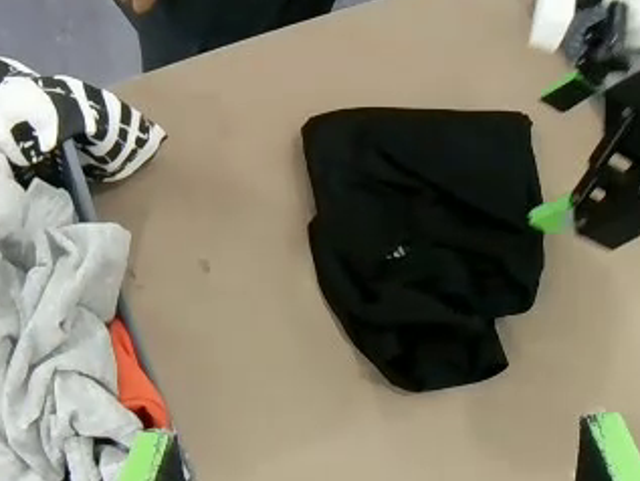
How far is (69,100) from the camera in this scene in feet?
1.554

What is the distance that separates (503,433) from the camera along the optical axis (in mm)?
581

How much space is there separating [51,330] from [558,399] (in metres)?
0.426

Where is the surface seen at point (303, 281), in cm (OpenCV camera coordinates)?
(-1.3, 3.4, 59.8)

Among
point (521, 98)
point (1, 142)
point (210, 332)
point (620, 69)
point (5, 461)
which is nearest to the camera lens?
point (620, 69)

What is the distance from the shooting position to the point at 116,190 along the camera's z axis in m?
0.596

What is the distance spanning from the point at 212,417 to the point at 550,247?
0.339 m

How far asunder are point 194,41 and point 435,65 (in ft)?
1.254

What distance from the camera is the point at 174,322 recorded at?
0.566 m

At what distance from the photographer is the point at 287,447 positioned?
0.548 metres

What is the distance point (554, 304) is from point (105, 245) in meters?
0.404

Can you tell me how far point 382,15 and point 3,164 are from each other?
0.409 meters

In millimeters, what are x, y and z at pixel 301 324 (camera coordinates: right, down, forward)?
(-15, 67, 584)

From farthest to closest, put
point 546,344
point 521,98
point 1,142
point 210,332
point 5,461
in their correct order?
point 521,98
point 546,344
point 210,332
point 1,142
point 5,461

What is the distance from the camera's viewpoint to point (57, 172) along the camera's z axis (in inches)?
20.69

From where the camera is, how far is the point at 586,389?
608mm

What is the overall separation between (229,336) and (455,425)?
196mm

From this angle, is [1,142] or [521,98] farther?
[521,98]

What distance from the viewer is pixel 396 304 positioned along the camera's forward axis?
1.812 feet

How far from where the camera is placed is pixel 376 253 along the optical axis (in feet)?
1.878

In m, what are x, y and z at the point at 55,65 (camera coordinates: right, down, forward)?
(-0.623, -0.400, 1.599)

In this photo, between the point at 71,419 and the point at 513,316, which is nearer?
the point at 71,419

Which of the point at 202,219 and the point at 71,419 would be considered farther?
the point at 202,219
